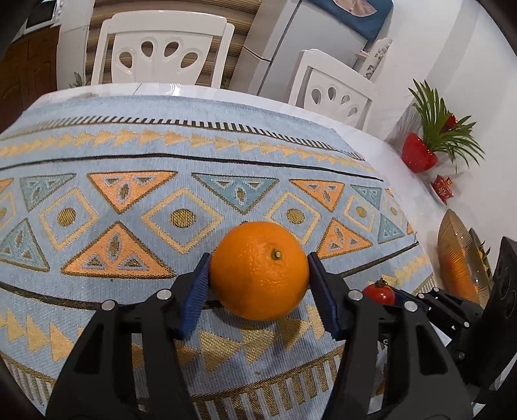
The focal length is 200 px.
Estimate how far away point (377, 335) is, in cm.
5.1
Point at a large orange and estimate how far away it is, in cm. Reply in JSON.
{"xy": [258, 271], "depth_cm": 8.8}
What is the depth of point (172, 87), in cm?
31.2
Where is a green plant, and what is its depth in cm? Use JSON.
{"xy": [420, 155], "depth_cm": 51.8}
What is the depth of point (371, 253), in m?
0.193
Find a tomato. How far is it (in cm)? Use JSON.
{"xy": [380, 292], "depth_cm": 13.1}
